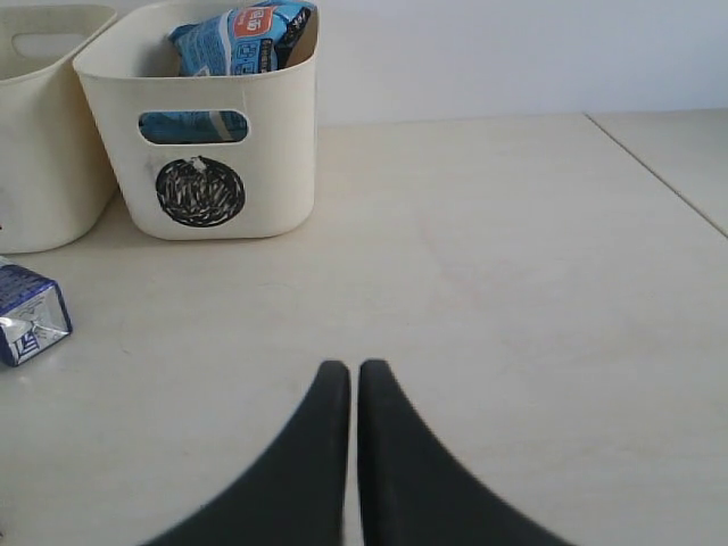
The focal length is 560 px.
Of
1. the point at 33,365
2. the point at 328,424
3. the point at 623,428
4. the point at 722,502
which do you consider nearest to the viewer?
the point at 328,424

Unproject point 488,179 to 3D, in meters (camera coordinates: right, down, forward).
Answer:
(0.126, -0.070, 0.562)

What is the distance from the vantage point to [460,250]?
46.1 cm

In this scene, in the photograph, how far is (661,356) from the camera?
0.364 meters

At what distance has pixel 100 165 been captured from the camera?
484 millimetres

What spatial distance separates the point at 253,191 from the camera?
0.442 metres

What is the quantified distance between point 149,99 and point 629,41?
0.541 m

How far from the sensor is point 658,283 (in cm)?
42.5

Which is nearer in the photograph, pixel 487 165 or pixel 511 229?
pixel 511 229

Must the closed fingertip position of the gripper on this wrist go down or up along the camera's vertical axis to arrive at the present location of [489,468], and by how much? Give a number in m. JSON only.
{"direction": "down", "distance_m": 0.084}

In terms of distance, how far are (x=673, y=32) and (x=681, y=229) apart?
0.295 m

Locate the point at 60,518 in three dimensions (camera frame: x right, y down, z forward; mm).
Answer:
(-149, 133, 279)

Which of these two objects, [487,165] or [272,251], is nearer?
[272,251]

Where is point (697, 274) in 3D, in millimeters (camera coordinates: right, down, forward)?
(257, 19, 433)

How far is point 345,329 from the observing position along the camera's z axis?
38.7 cm

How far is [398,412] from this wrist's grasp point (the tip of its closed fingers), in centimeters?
2.9

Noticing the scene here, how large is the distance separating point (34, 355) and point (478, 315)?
11.69 inches

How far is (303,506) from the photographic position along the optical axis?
66 millimetres

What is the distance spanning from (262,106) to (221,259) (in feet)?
0.428

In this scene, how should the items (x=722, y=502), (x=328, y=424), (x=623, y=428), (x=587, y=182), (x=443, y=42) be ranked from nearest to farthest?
(x=328, y=424) < (x=722, y=502) < (x=623, y=428) < (x=587, y=182) < (x=443, y=42)

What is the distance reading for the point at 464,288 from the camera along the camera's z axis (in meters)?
0.421

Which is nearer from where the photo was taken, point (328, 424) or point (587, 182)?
point (328, 424)

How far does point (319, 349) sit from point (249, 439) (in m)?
0.077

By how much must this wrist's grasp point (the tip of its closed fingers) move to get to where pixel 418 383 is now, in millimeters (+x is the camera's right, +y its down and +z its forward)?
(35, 51, 226)

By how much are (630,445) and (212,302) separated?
28.5 centimetres

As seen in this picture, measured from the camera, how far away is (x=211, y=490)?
29.0 cm

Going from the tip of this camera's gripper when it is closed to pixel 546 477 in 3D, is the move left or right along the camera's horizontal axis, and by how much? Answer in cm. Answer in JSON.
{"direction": "right", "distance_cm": 9.7}
